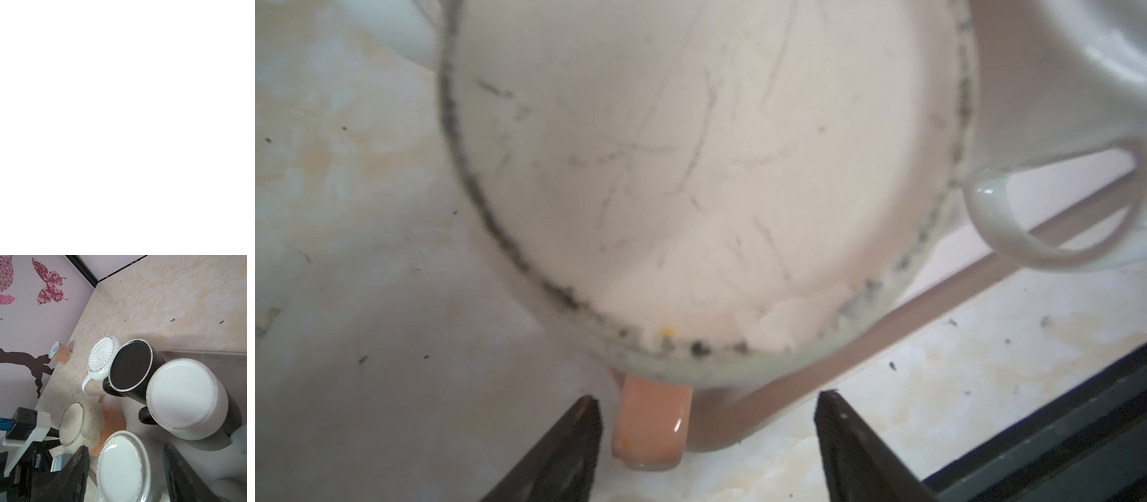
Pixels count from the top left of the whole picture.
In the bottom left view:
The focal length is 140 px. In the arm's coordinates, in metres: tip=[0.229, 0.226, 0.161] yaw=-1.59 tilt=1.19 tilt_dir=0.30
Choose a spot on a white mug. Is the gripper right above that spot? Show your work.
White mug: at (119, 468)
Spot straight below the gripper: (190, 463)
Offset right in the image ≈ -0.058 m
Offset up in the image ≈ -0.006 m
Image right, in the arm's axes = (cos(yaw), sin(yaw)) = (cos(-1.59), sin(-1.59)) = (-0.019, -1.000)
Image up, in the arm's axes = (-sin(yaw), cos(yaw)) = (1.000, -0.019)
Move = offset right * image right + offset up * image up = -0.058 * (-0.019, -1.000) + (-0.006) * (1.000, -0.019) = (-0.005, 0.058) m
Target = tip + move = (0.229, 0.226) + (-0.005, 0.058) = (0.224, 0.284) m
Length of the move = sqrt((-0.005)^2 + 0.058^2) = 0.058 m
Lined up (within 0.02 m)? 0.058 >= 0.02, so no
